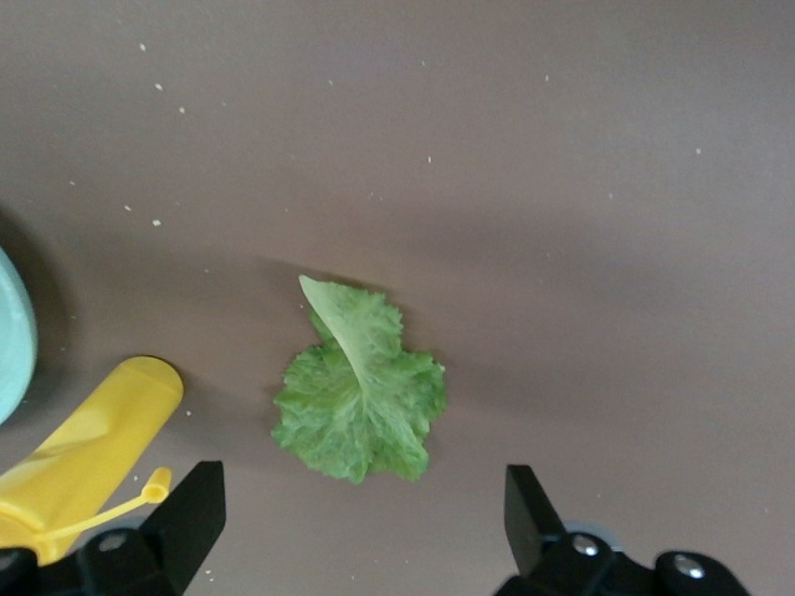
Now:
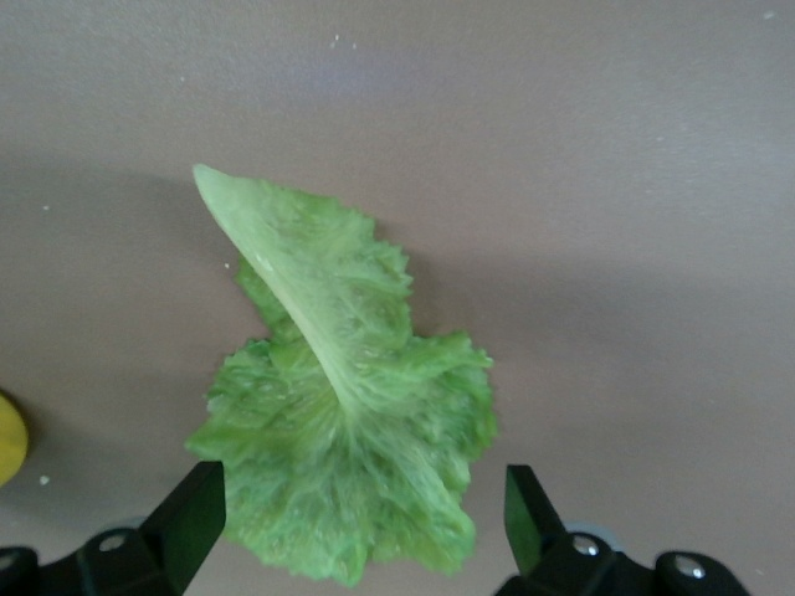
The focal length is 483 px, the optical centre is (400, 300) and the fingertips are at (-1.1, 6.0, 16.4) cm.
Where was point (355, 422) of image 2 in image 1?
[367, 396]
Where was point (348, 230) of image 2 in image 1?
[372, 303]
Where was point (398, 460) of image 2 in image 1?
[388, 417]
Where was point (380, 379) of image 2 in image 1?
[382, 376]
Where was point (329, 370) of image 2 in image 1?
[356, 370]
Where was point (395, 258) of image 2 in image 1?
[395, 315]
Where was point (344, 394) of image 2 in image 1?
[362, 382]
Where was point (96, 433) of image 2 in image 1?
[220, 390]
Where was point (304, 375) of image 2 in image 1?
[341, 370]
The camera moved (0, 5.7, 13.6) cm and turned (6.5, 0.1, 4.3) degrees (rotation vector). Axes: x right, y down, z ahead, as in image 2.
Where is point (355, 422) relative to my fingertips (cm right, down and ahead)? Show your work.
Same point in image 1: (367, 396)
Lens distortion: small
Corrected for the turn = (367, 396) rotated by (-6.5, -0.1, -4.3) degrees = (375, 457)
Shift in y = 457 - 422 = 35 px
Pixels from centre = 457 - 300 = 157 px
Depth = (focal length × move down - pixels from centre × move ahead) / shift = (483 × 5.7 - 157 × 13.6) / 35 = (2753.1 - 2135.2) / 35 = 617.9 / 35 = 17.7 cm
Right of the camera = (x - centre x) × depth / focal length = (355 - 400) × 17.7 / 483 = -1.6 cm
Down from the camera = (y - centre y) × depth / focal length = (422 - 300) × 17.7 / 483 = 4.5 cm
Offset = (right, down, depth) - fingertips = (-1.6, 4.5, 17.7) - (-1.1, 6.0, 16.4) = (-0.5, -1.5, 1.3) cm
Between the fingers? maybe
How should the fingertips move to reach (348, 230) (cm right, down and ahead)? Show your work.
Same point in image 1: (372, 303)
Lens distortion: small
Corrected for the turn = (372, 303) rotated by (-6.5, -0.1, -4.3) degrees = (373, 360)
Shift in y = 360 - 230 = 130 px
Pixels from centre = 360 - 300 = 60 px
Depth = (focal length × move down - pixels from centre × move ahead) / shift = (483 × 5.7 - 60 × 13.6) / 130 = (2753.1 - 816) / 130 = 1937.1 / 130 = 14.9 cm
Right of the camera = (x - centre x) × depth / focal length = (348 - 400) × 14.9 / 483 = -1.6 cm
Down from the camera = (y - centre y) × depth / focal length = (230 - 300) × 14.9 / 483 = -2.2 cm
Offset = (right, down, depth) - fingertips = (-1.6, -2.2, 14.9) - (-1.1, 6.0, 16.4) = (-0.5, -8.2, -1.5) cm
Between the fingers? no
